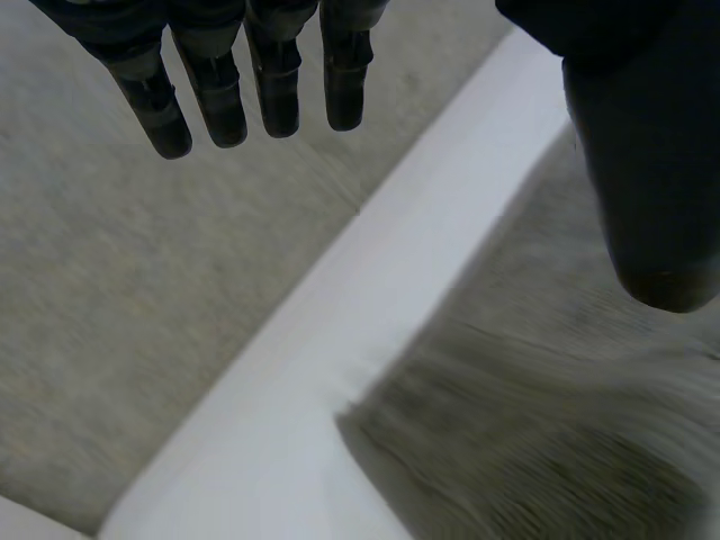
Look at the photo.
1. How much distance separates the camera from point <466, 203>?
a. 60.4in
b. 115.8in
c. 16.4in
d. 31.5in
c
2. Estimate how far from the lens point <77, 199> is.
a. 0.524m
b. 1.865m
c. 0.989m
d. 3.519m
a
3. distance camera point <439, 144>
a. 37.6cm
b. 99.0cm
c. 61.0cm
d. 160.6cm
c
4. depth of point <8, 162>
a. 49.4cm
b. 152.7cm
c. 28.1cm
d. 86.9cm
a
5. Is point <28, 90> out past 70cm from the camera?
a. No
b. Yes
a
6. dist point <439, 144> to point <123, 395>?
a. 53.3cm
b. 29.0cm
a
